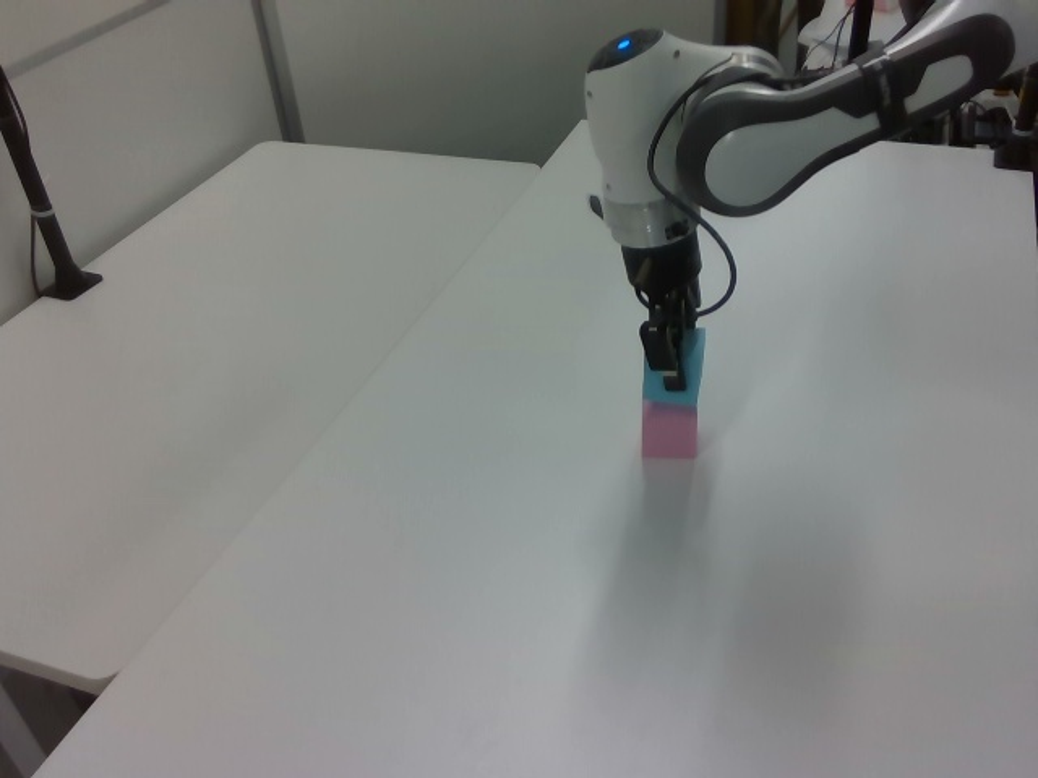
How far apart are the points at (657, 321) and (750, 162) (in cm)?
22.6
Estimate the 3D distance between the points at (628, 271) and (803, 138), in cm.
24.9
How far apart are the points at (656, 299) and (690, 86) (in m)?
0.207
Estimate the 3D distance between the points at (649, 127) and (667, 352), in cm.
22.6
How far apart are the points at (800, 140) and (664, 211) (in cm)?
16.3
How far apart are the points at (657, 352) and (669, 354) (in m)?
0.011
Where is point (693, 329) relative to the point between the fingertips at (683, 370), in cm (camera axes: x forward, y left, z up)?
-0.2, -1.0, 4.3
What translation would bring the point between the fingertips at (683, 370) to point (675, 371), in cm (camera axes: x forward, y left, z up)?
-4.9, 1.6, -0.3
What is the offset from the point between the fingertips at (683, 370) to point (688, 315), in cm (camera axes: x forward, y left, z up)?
-1.8, -0.2, 5.8
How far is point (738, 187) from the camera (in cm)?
78.3
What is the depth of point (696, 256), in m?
0.958
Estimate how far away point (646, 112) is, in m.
0.847
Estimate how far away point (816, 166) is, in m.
0.784
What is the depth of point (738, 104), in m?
0.767
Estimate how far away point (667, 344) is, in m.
0.962
